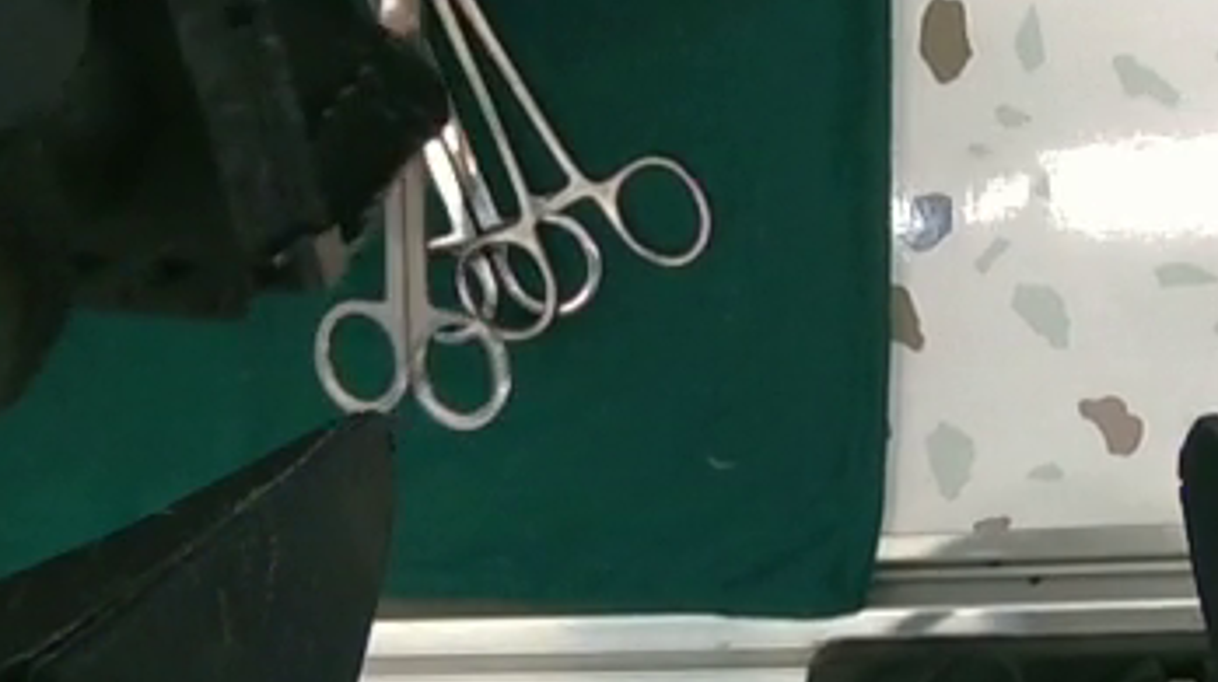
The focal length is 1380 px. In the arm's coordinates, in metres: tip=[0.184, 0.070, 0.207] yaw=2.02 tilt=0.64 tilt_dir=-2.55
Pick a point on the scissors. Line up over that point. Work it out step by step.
Scissors: at (414, 330)
Going straight down, the gripper lands at: (878, 163)
Offset right in the image ≈ -0.119 m
Offset up in the image ≈ -0.045 m
Image right, in the arm's axes = (cos(yaw), sin(yaw)) = (cos(2.02), sin(2.02)) = (-0.434, 0.901)
Image up, in the arm's axes = (-sin(yaw), cos(yaw)) = (-0.901, -0.434)
Move = offset right · image right + offset up · image up = -0.119 · (-0.434, 0.901) + (-0.045) · (-0.901, -0.434) = (0.092, -0.088) m
New position = tip + move = (0.184, 0.070) + (0.092, -0.088) = (0.276, -0.018) m
Length of the move = √(0.092² + (-0.088)²) = 0.127 m
Already lined up (within 0.02 m)? 0.127 ≥ 0.02, so no
